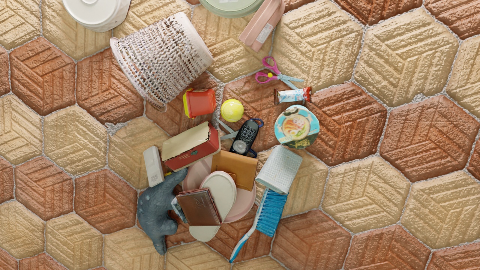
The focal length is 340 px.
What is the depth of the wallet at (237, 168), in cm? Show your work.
Edge pixels: (211, 163), (255, 174)
Physical size across the line of sight ≈ 13.0 cm
Size in the image = √((255 − 211)² + (174 − 163)²) = 45 px
Distance from the camera = focal length × physical size ÷ size in the image = 340 × 13.0 ÷ 45 = 98.2 cm
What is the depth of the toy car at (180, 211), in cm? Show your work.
Edge pixels: (173, 198), (185, 223)
Physical size across the line of sight ≈ 8.3 cm
Size in the image = √((185 − 173)² + (223 − 198)²) = 28 px
Distance from the camera = focal length × physical size ÷ size in the image = 340 × 8.3 ÷ 28 = 100.8 cm
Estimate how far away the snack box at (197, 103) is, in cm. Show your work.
Edge pixels: (183, 102), (216, 102)
Physical size across the line of sight ≈ 9.1 cm
Size in the image = 216 − 183 = 33 px
Distance from the camera = focal length × physical size ÷ size in the image = 340 × 9.1 ÷ 33 = 93.8 cm
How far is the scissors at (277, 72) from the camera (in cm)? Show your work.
Edge pixels: (261, 61), (297, 88)
Physical size across the line of sight ≈ 12.2 cm
Size in the image = √((297 − 261)² + (88 − 61)²) = 45 px
Distance from the camera = focal length × physical size ÷ size in the image = 340 × 12.2 ÷ 45 = 92.2 cm
